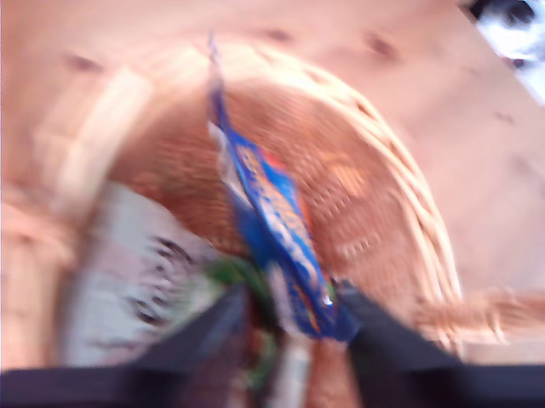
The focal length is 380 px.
1. Give an estimate of the distance between point x=140, y=206 and point x=302, y=115. In inches, please. Leave out the unit.
3.6
2. For this image, determine the depth of point x=323, y=41. In inches, please. Leave out the unit.
14.2
3. Could you figure out which of point x=409, y=122 and point x=54, y=202 is farther away?
point x=409, y=122
4. Report the depth value at point x=169, y=155. In inches, please. Leave out the unit.
8.4
5. Quick one: depth of point x=365, y=200 in inches? Leave out the unit.
8.0
